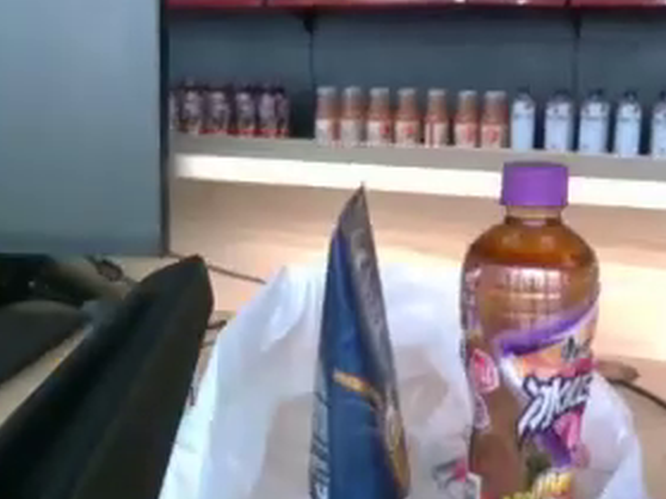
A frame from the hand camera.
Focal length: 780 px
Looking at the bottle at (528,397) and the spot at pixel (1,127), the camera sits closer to the bottle at (528,397).
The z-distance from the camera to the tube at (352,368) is thirty-eight centimetres.
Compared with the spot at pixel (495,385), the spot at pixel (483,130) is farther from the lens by one hundred fifty-seven centimetres.
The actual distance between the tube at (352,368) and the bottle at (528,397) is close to nine centimetres.
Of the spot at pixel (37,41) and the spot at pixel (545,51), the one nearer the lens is the spot at pixel (37,41).
